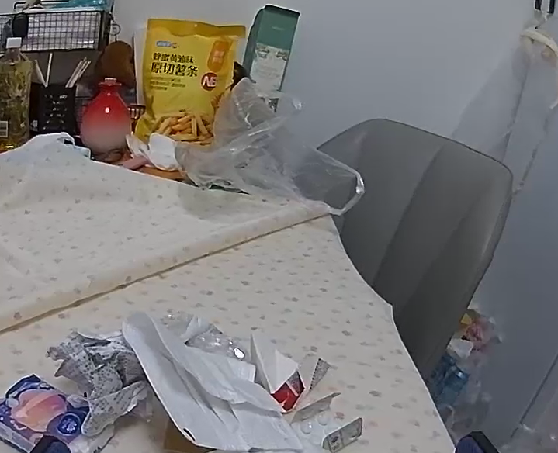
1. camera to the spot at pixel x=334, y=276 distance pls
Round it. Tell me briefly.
Roughly 57 cm from the viewpoint.
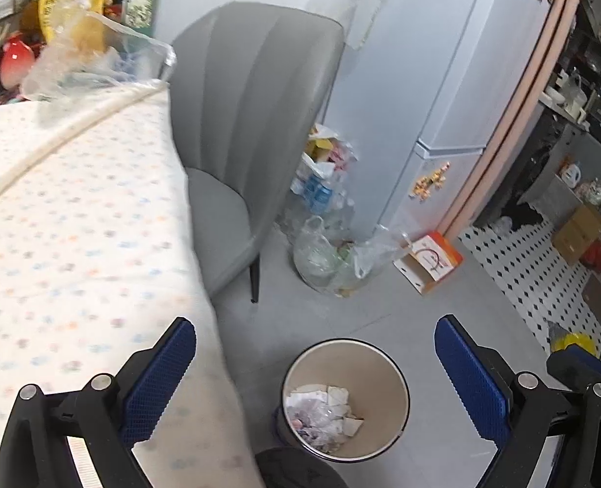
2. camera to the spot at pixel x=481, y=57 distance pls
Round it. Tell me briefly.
Roughly 62 cm from the viewpoint.
